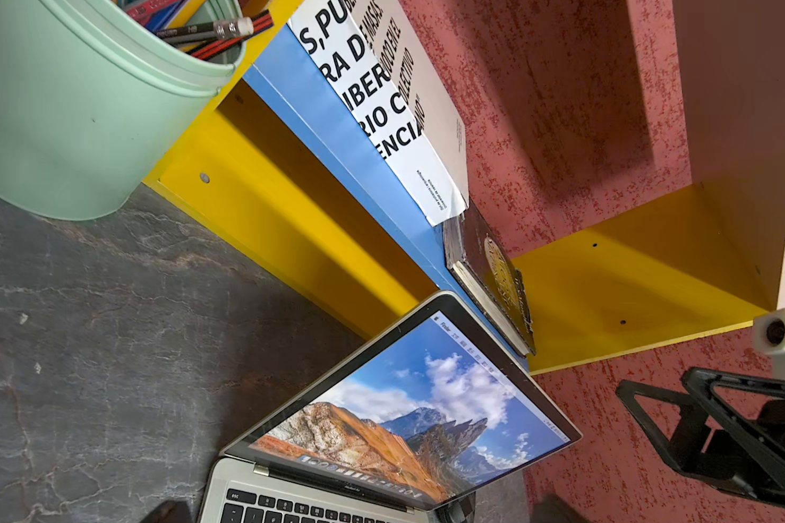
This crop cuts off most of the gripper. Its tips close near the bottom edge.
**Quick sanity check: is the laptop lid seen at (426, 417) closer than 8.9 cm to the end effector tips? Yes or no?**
No

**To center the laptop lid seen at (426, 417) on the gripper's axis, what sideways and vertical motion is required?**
Right by 5.3 cm, down by 11.3 cm

